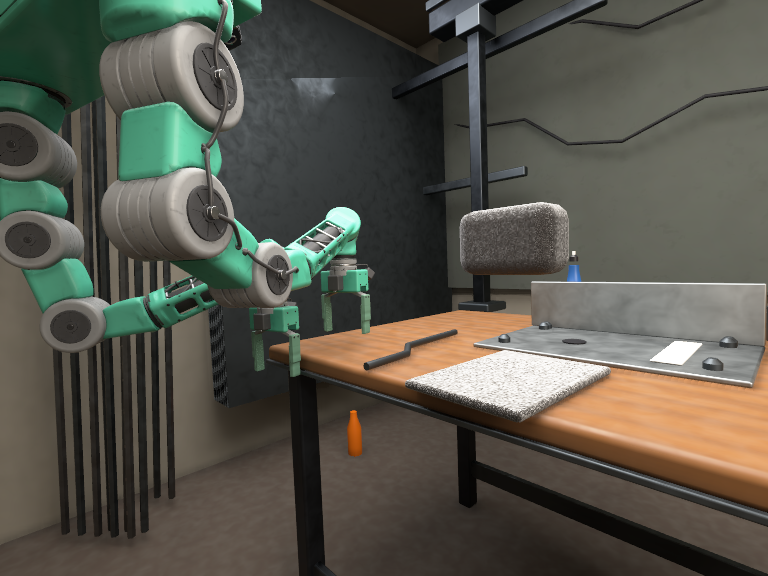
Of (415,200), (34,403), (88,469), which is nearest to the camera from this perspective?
(34,403)

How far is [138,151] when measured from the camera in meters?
0.439

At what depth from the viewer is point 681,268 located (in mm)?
1764

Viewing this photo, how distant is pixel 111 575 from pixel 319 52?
2229 mm

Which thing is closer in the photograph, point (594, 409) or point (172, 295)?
point (594, 409)

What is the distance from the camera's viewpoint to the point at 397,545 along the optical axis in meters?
1.315

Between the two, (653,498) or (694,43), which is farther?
(694,43)

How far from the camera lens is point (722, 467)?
368mm

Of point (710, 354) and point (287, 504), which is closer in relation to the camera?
point (710, 354)

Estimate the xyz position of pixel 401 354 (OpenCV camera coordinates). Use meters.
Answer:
(0.035, 0.133, 0.794)

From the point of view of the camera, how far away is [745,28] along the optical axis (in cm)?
156.2

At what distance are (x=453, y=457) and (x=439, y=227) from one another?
141.1cm

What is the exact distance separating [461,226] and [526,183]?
87.9cm

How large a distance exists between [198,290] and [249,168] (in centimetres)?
106.1

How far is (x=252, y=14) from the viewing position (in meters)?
0.523

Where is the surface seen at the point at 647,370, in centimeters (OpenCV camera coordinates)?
(42.9, 13.4, 64.7)

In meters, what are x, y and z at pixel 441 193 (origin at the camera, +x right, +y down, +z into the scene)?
(0.380, -0.625, 2.627)

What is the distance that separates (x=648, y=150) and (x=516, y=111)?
73.7 centimetres

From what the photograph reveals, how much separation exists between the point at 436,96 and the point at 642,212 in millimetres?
1432

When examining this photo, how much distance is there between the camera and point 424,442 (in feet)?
6.734

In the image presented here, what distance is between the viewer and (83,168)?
120.0 cm

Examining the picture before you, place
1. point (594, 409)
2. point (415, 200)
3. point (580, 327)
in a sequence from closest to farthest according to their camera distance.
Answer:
point (594, 409) → point (580, 327) → point (415, 200)

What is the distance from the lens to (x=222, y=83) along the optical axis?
0.462 meters
